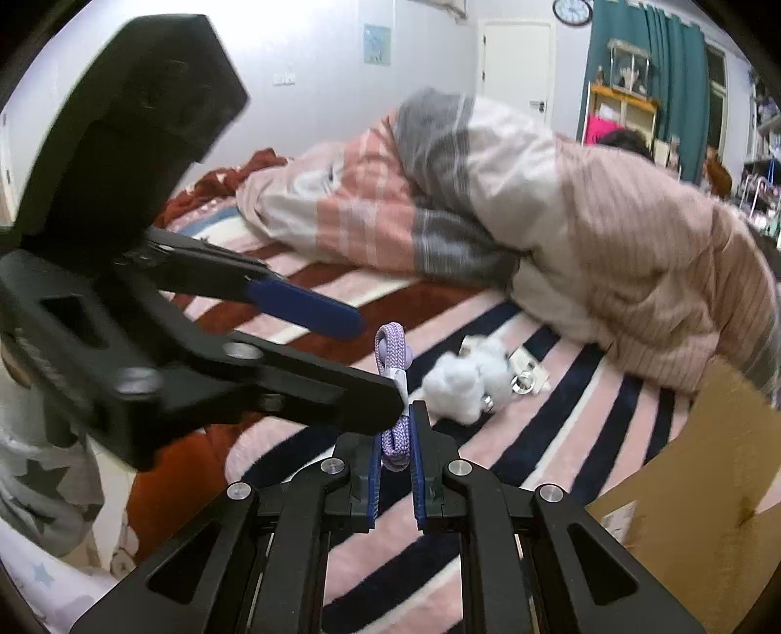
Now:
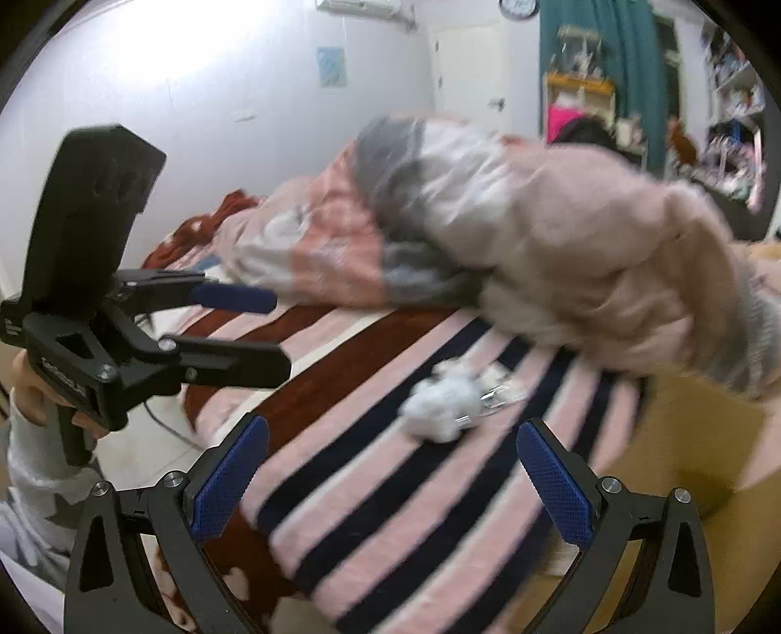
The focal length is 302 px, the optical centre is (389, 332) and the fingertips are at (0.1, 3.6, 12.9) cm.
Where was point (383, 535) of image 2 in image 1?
[384, 521]
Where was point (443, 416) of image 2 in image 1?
[470, 393]
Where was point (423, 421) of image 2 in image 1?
[446, 396]
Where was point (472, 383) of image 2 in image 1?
[505, 362]
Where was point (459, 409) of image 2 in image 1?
[485, 388]
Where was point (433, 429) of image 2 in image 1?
[456, 407]
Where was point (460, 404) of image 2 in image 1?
[488, 383]
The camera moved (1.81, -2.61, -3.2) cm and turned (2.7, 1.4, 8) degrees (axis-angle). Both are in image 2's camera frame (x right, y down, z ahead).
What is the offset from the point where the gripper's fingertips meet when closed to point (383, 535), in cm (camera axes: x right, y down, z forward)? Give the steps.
Match in image 1: (384, 521)
Lens distortion: too large to triangulate
Estimated depth ≈ 22.5 cm
Right of the camera ≈ -0.5 cm
Down from the camera ≈ 18.2 cm
Offset = (right, down, depth) - fingertips = (-0.5, 18.2, 22.5) - (0.1, 3.6, 12.9) = (-0.6, 14.6, 9.6) cm
Between the fingers? no
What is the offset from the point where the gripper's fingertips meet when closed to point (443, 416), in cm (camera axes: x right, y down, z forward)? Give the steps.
Match in image 1: (470, 393)
Lens distortion: small
With the camera's turn undone = (470, 393) rotated by (-2.7, -1.4, -8) degrees = (472, 396)
Shift in x = 472 - 443 = 29 px
Pixels from centre = 472 - 389 = 83 px
Depth = (focal length · move right - pixels from centre · move ahead) / shift = (302 · 1.81 - 83 · (-3.2)) / 29 = (546.62 - (-265.6)) / 29 = 812.22 / 29 = 28.0 cm
Right of the camera ≈ 5.2 cm
Down from the camera ≈ 8.1 cm
Offset = (right, down, depth) - fingertips = (5.2, 8.1, 28.0) - (0.1, 3.6, 12.9) = (5.1, 4.5, 15.1) cm
Between the fingers? no
